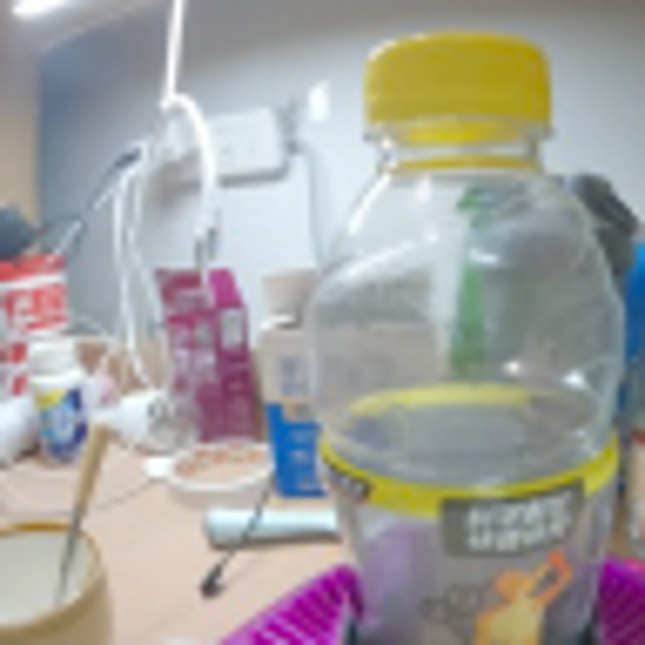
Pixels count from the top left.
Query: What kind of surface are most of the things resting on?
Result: A light brown tabletop
Query: How far away does the point at pixel column 204, row 319 sit from the point where this was shot?
Result: It's roughly 51.5 cm from the lens.
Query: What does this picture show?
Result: A clear plastic bottle with a yellow lid stands in front of a cluttered tabletop with a cup, boxes, small containers and white cables.
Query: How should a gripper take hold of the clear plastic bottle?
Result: Grip it gently around its sides so the thin plastic doesn't get crushed.
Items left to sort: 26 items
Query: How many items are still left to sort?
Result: There are 26 items left to sort.
Query: Who's closer to the camera, the cream cup at pixel column 16, row 608 or the yellow cap at pixel column 460, row 90?
Result: Going with the yellow cap.
